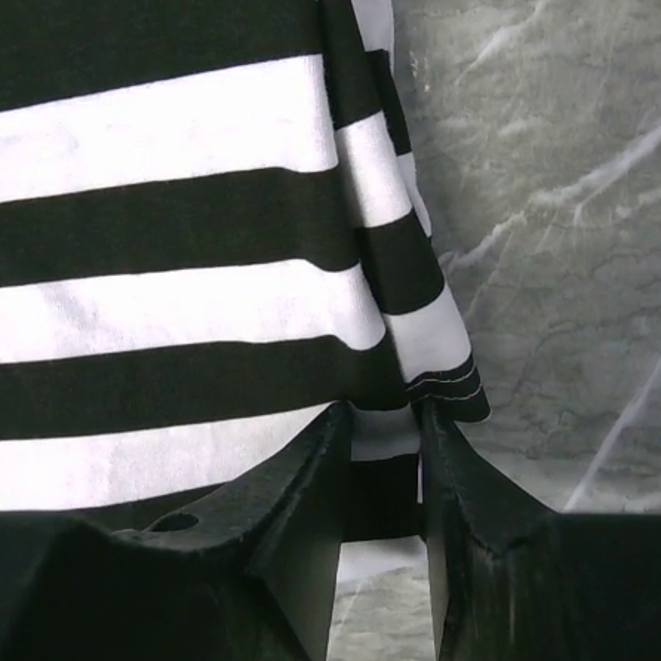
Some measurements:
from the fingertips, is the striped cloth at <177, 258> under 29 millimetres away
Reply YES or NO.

NO

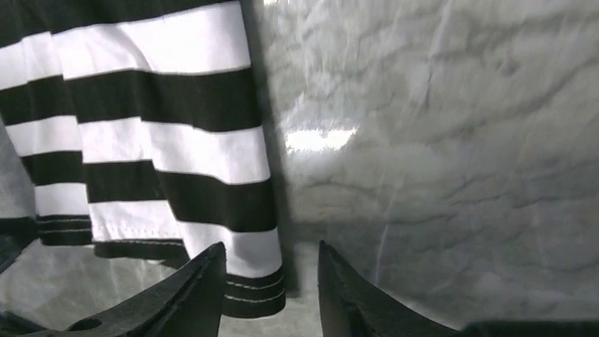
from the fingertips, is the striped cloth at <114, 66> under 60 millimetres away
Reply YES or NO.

NO

